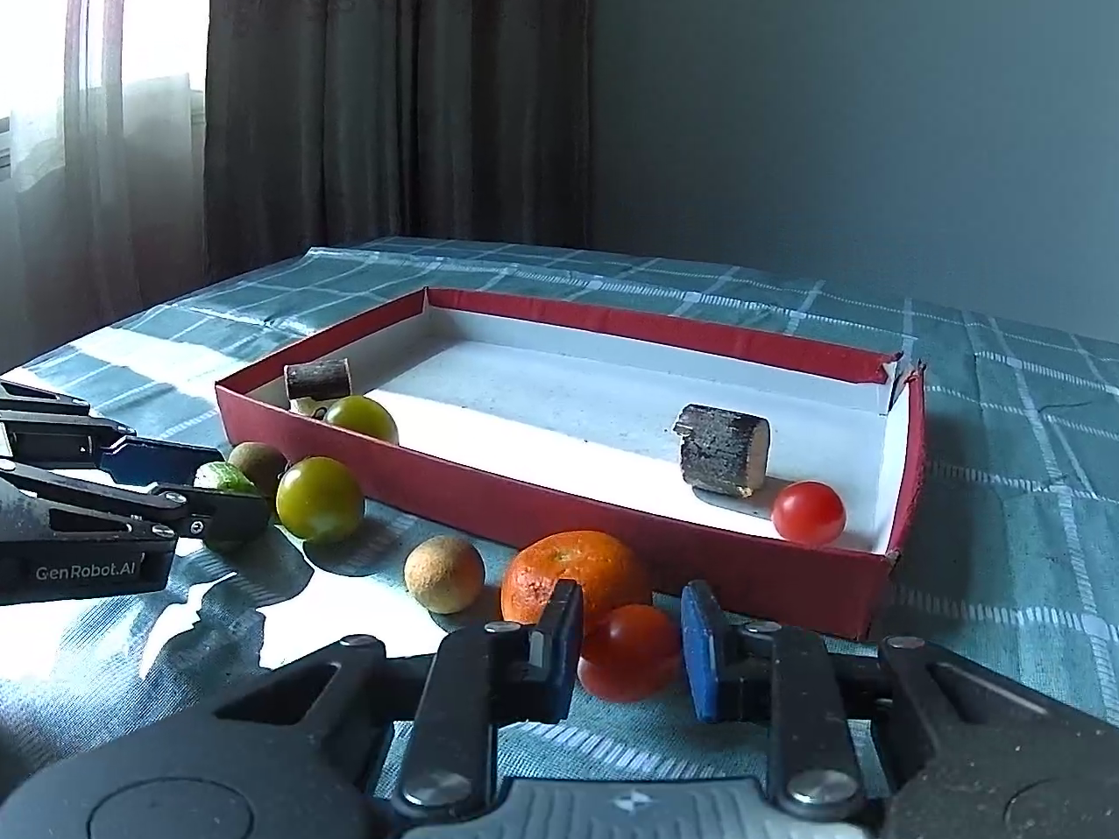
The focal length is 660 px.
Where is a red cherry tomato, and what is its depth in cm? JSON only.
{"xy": [810, 518], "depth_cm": 23.7}
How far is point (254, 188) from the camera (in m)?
0.905
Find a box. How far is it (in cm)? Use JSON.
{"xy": [533, 411], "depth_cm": 34.4}
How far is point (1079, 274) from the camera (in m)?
0.862
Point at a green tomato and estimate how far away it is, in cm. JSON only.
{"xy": [319, 493], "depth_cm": 22.7}
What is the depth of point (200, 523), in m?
0.189
